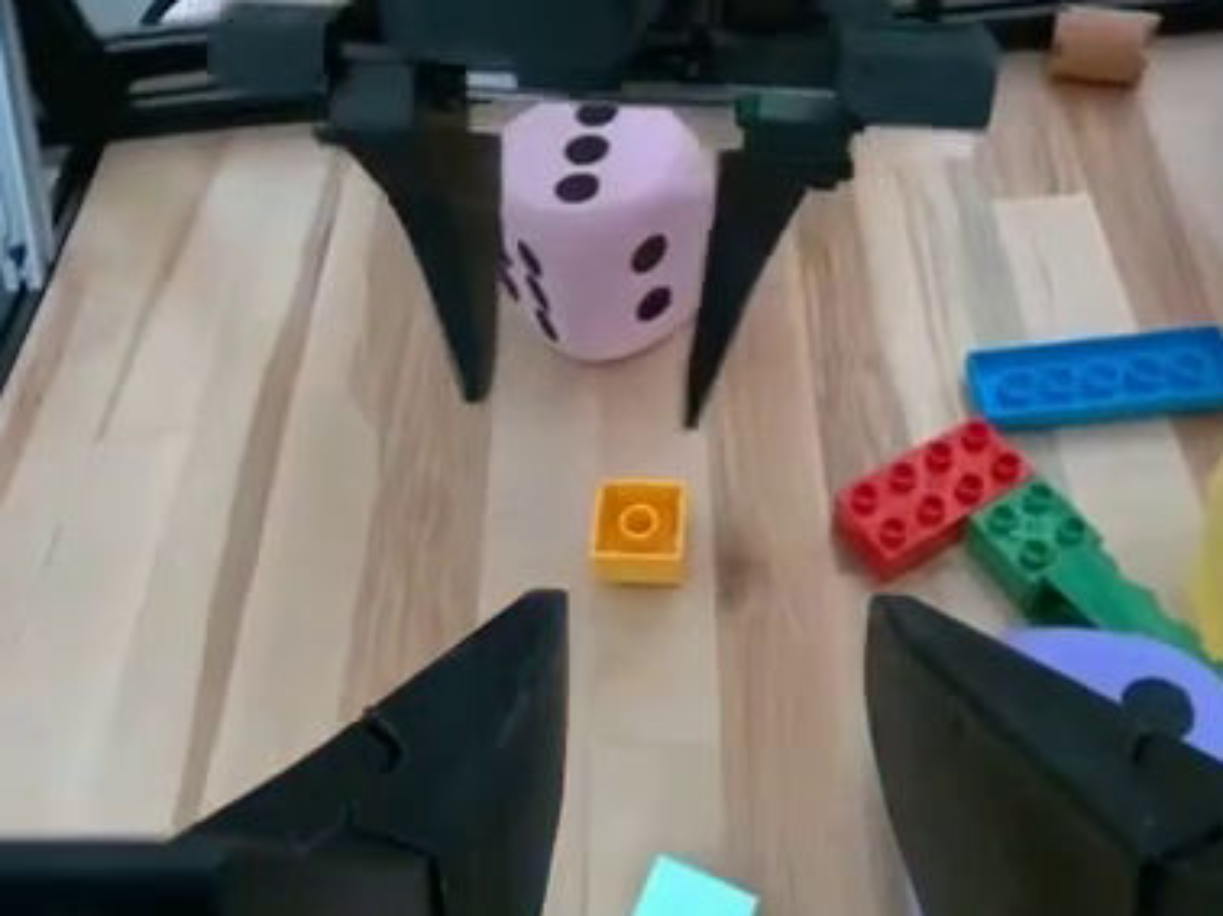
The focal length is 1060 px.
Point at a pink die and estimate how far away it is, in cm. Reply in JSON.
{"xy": [609, 173], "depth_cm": 39.3}
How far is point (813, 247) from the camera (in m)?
0.468
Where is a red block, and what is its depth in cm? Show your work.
Pixel: (904, 509)
Edges: (852, 546), (1007, 447)
Apparent span = √((1007 - 852)² + (546 - 447)²) = 184 px
Actual span ≈ 6.5 cm
Distance from the camera = focal length × actual span / apparent span = 1060 × 6.5 / 184 = 37.4 cm
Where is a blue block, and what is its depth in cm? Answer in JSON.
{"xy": [1098, 380], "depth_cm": 40.2}
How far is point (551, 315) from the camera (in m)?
0.424
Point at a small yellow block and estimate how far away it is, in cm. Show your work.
Pixel: (639, 509)
Edges: (639, 480), (639, 584)
Apparent span = 584 - 480 = 104 px
Actual span ≈ 3.8 cm
Distance from the camera = focal length × actual span / apparent span = 1060 × 3.8 / 104 = 38.7 cm
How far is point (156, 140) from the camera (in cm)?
57.0
